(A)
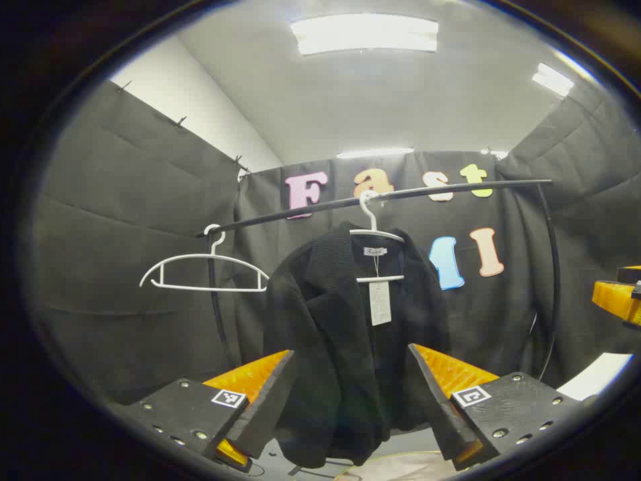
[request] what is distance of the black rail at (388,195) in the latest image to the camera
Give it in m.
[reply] 0.421 meters
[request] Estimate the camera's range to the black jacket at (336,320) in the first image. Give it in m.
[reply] 0.301 meters
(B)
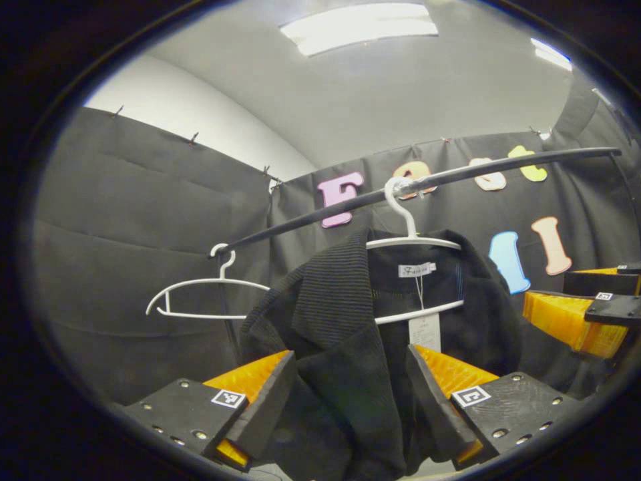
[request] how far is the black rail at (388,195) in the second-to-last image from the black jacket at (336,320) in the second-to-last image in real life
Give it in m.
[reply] 0.298 meters
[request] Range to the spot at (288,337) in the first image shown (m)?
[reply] 0.276 meters
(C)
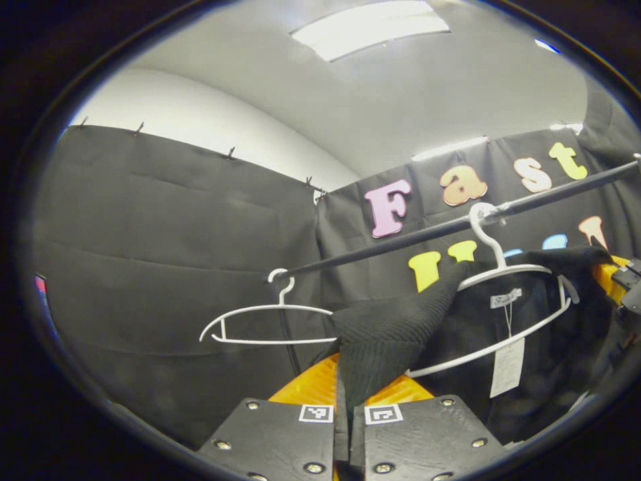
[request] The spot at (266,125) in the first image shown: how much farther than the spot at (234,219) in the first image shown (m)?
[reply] 1.150 meters
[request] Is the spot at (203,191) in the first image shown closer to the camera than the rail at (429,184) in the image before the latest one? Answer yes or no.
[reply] No
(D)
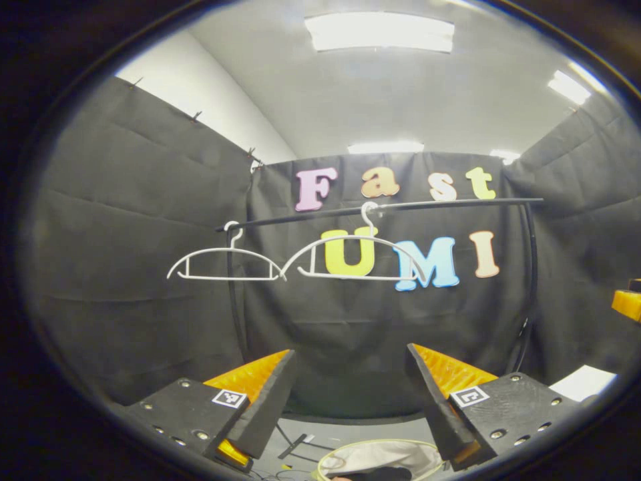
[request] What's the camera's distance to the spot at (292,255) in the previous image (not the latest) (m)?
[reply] 1.196 meters
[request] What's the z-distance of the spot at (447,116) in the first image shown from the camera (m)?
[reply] 1.845 meters
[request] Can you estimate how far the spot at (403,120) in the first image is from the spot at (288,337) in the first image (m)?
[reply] 2.846 meters
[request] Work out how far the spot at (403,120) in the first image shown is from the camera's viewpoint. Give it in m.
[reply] 2.143 meters
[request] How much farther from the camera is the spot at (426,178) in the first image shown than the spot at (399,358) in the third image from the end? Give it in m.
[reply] 0.920 meters
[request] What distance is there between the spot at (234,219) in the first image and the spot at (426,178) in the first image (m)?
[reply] 1.278 meters
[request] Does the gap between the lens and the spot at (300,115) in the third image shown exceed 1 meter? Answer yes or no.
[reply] Yes
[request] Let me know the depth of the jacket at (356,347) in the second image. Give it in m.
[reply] 0.158 meters
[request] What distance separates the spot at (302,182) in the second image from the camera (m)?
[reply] 1.442 meters
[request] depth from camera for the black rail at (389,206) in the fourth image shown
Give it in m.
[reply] 0.515 meters
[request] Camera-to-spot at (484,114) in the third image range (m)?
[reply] 1.477 meters
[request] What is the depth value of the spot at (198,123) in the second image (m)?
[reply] 1.493 meters
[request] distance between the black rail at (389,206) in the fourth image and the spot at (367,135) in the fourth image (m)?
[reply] 2.702 meters
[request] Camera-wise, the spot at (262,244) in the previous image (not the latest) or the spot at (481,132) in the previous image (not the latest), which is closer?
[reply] The spot at (262,244) in the previous image (not the latest)
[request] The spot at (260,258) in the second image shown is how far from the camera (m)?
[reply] 1.217 meters
